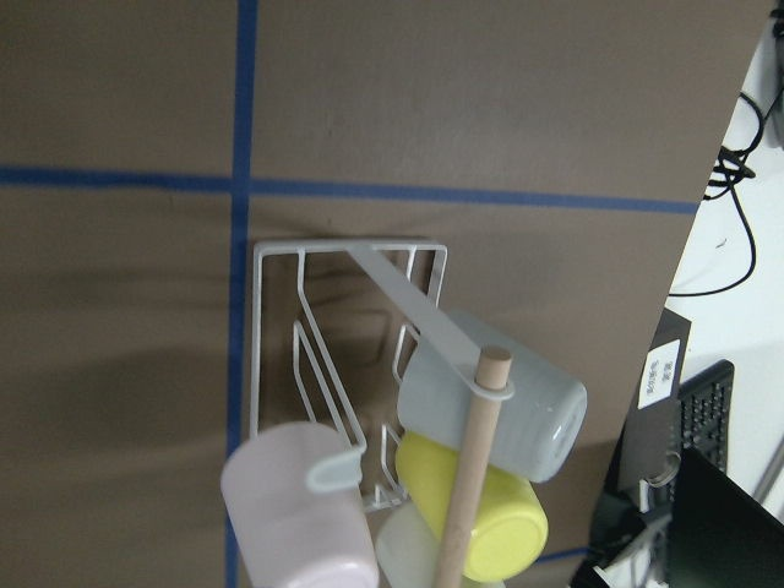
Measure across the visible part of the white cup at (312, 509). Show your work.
Physical size ~ 6.5 cm
Endpoints: (235, 532), (358, 497)
Apparent size = sqrt((358 - 235)**2 + (532 - 497)**2) = 128 px
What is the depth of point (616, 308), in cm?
51.2
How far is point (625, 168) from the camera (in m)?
0.447
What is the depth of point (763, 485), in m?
1.036
